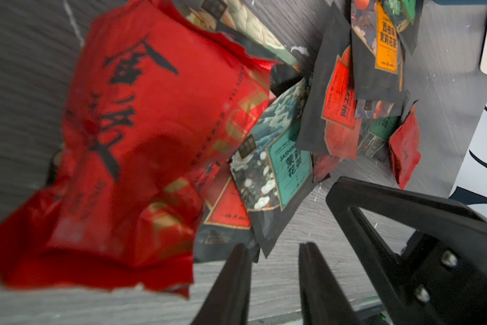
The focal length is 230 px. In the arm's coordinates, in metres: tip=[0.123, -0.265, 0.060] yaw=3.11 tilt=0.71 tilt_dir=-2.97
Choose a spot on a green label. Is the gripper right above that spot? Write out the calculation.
Green label: at (291, 161)
Going straight down, the gripper lands at: (230, 219)
Gap right in the picture ~ 0.044 m
Gap up in the picture ~ 0.016 m
Picture right, in the arm's axes = (cos(yaw), sin(yaw)) = (cos(3.11), sin(3.11)) = (-1.000, 0.032)
Picture up, in the arm's axes = (-sin(yaw), cos(yaw)) = (-0.032, -1.000)
Move = gap right * picture right + gap up * picture up = 0.044 * (-1.000, 0.032) + 0.016 * (-0.032, -1.000) = (-0.045, -0.015) m
Target = tip + move = (0.123, -0.265) + (-0.045, -0.015) = (0.078, -0.280) m
Length of the move = sqrt((-0.045)**2 + (-0.015)**2) = 0.047 m
Lined up (within 0.02 m)? 0.047 >= 0.02, so no
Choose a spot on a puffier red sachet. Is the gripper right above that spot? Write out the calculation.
Puffier red sachet: at (168, 97)
Going straight down, the gripper lands at: (230, 219)
Gap right in the picture ~ -0.028 m
Gap up in the picture ~ 0.066 m
Picture right, in the arm's axes = (cos(yaw), sin(yaw)) = (cos(3.11), sin(3.11)) = (-1.000, 0.032)
Picture up, in the arm's axes = (-sin(yaw), cos(yaw)) = (-0.032, -1.000)
Move = gap right * picture right + gap up * picture up = -0.028 * (-1.000, 0.032) + 0.066 * (-0.032, -1.000) = (0.026, -0.067) m
Target = tip + move = (0.123, -0.265) + (0.026, -0.067) = (0.149, -0.332) m
Length of the move = sqrt(0.026**2 + (-0.067)**2) = 0.072 m
Lined up (within 0.02 m)? 0.072 >= 0.02, so no
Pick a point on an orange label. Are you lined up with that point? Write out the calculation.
Orange label: at (338, 110)
Going straight down, the gripper lands at: (230, 219)
Gap right in the picture ~ 0.083 m
Gap up in the picture ~ 0.040 m
Picture right, in the arm's axes = (cos(yaw), sin(yaw)) = (cos(3.11), sin(3.11)) = (-1.000, 0.032)
Picture up, in the arm's axes = (-sin(yaw), cos(yaw)) = (-0.032, -1.000)
Move = gap right * picture right + gap up * picture up = 0.083 * (-1.000, 0.032) + 0.040 * (-0.032, -1.000) = (-0.084, -0.037) m
Target = tip + move = (0.123, -0.265) + (-0.084, -0.037) = (0.039, -0.302) m
Length of the move = sqrt((-0.084)**2 + (-0.037)**2) = 0.092 m
Lined up (within 0.02 m)? 0.092 >= 0.02, so no
